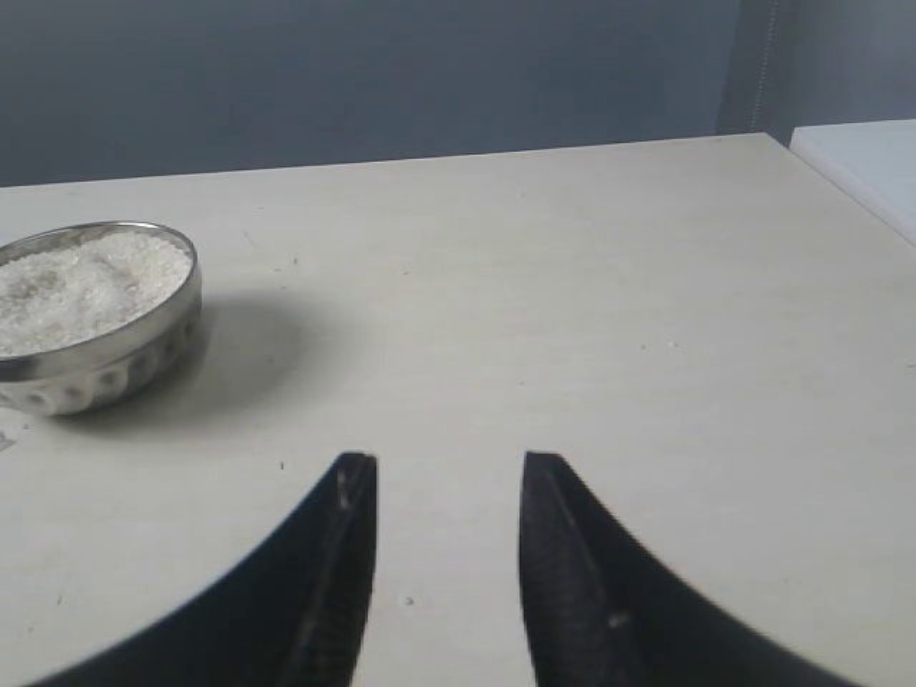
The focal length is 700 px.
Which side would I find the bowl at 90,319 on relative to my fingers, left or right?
left
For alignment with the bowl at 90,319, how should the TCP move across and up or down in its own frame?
left 188 millimetres, down 61 millimetres
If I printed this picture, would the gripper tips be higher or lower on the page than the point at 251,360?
lower
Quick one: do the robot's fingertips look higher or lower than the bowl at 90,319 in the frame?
lower
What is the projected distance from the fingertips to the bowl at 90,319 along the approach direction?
249 millimetres
